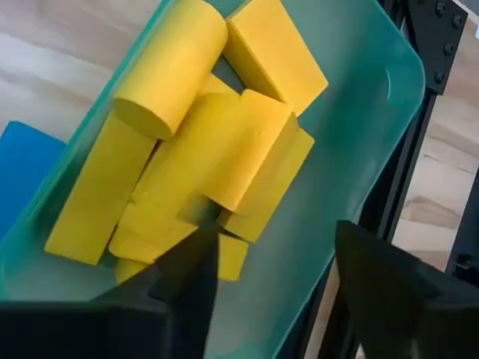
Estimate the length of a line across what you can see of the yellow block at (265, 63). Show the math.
Physical span: about 3.7 cm
Edge pixels: (243, 80), (301, 38)
Apparent span = sqrt((301 - 243)^2 + (80 - 38)^2) = 72 px
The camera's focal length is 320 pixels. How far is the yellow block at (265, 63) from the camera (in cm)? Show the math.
Distance from the camera = focal length * physical span / apparent span = 320 * 3.7 / 72 = 16.4 cm
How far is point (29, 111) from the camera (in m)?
0.15
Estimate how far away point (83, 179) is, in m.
0.15
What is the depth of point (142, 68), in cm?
13.1
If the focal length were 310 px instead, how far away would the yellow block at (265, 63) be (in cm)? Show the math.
Distance from the camera = focal length * physical span / apparent span = 310 * 3.7 / 72 = 15.9 cm
